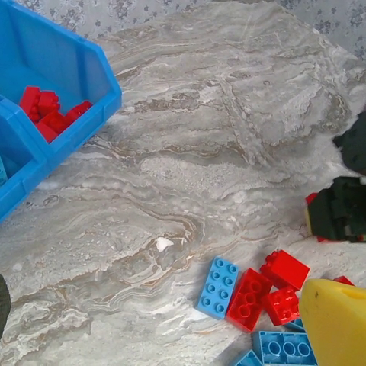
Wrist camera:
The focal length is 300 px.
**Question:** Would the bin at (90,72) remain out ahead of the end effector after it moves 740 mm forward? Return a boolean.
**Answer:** false

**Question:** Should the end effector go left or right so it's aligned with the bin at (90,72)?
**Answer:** left

